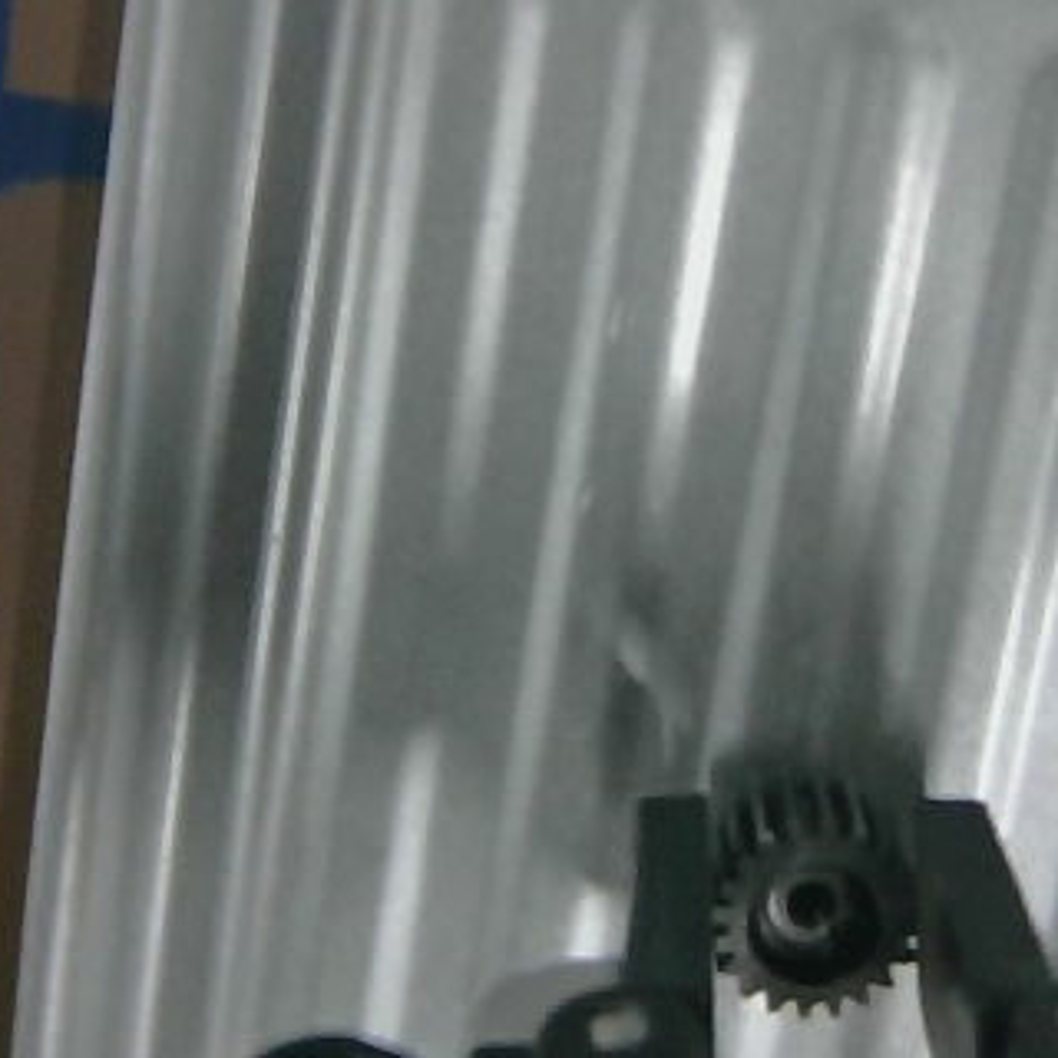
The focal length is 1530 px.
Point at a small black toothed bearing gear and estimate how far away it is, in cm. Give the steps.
Position in the image: (811, 920)
Edge pixels: (814, 781), (814, 1006)
Span in the image = 1006 − 781 = 225 px
Real span ≈ 2.1 cm
Depth = focal length × real span ÷ span in the image = 1530 × 2.1 ÷ 225 = 14.3 cm
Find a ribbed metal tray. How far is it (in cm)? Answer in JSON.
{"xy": [834, 219], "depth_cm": 15.2}
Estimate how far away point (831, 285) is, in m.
0.153
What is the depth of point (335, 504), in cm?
15.5
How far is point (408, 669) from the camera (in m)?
0.158
